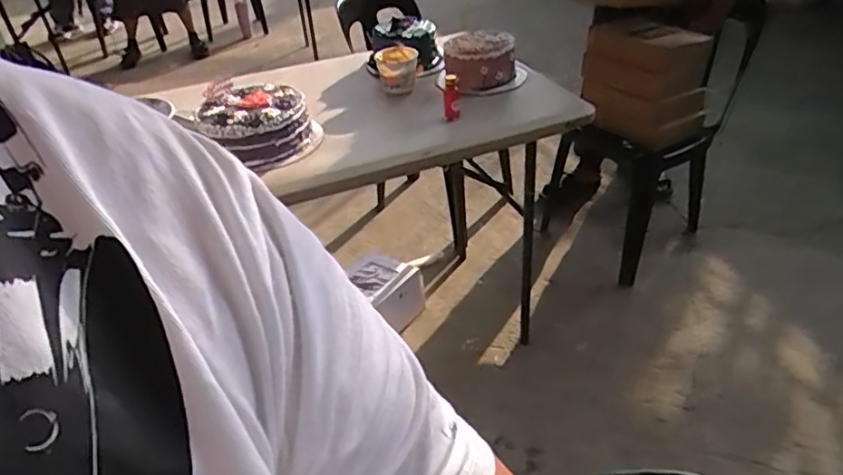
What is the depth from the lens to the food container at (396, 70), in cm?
128.2
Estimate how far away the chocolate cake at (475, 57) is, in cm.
129.8
